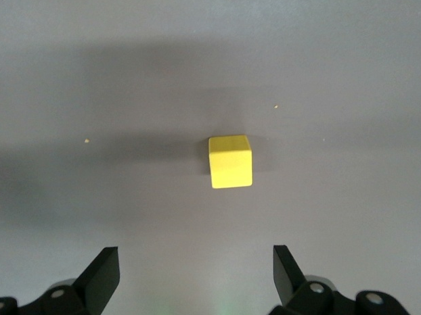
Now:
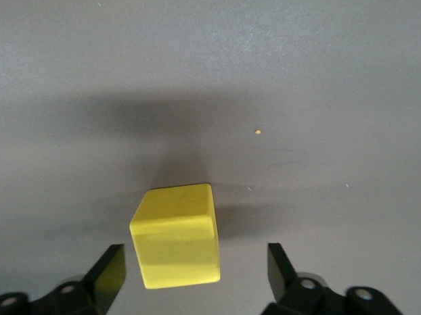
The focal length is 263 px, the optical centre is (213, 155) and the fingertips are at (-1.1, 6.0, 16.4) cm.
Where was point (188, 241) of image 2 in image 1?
[237, 163]
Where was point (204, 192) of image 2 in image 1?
[244, 139]
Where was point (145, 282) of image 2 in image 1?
[213, 184]
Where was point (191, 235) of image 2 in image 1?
[240, 160]
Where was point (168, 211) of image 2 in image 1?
[227, 148]
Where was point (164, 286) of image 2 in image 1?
[222, 187]
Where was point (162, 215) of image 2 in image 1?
[224, 150]
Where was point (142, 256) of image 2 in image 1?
[213, 170]
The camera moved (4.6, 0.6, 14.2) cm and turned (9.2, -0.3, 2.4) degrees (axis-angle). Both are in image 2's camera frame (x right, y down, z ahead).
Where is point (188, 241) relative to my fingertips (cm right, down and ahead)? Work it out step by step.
Same point in image 1: (237, 163)
Lens distortion: small
Corrected for the turn = (237, 163) rotated by (-9.2, 0.3, -2.4) degrees = (240, 205)
Parallax in x = 240 - 188 = 52 px
Pixels from centre = 240 - 213 = 27 px
Depth = (focal length * move right - pixels from centre * move ahead) / parallax = (263 * 4.6 - 27 * 14.2) / 52 = (1209.8 - 383.4) / 52 = 826.4 / 52 = 15.9 cm
Right of the camera = (x - centre x) * depth / focal length = (188 - 213) * 15.9 / 263 = -1.5 cm
Down from the camera = (y - centre y) * depth / focal length = (241 - 155) * 15.9 / 263 = 5.2 cm
Offset = (right, down, depth) - fingertips = (-1.5, 5.2, 15.9) - (-1.1, 6.0, 16.4) = (-0.4, -0.8, -0.5) cm
Between the fingers? yes
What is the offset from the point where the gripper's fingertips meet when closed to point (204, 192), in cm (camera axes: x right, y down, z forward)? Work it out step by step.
Same point in image 1: (244, 139)
Lens distortion: small
Corrected for the turn = (244, 139) rotated by (-9.2, 0.3, -2.4) degrees = (246, 180)
Parallax in x = 246 - 204 = 42 px
Pixels from centre = 246 - 213 = 33 px
Depth = (focal length * move right - pixels from centre * move ahead) / parallax = (263 * 4.6 - 33 * 14.2) / 42 = (1209.8 - 468.6) / 42 = 741.2 / 42 = 17.6 cm
Right of the camera = (x - centre x) * depth / focal length = (204 - 213) * 17.6 / 263 = -0.6 cm
Down from the camera = (y - centre y) * depth / focal length = (192 - 155) * 17.6 / 263 = 2.5 cm
Offset = (right, down, depth) - fingertips = (-0.6, 2.5, 17.6) - (-1.1, 6.0, 16.4) = (0.5, -3.5, 1.2) cm
Between the fingers? no
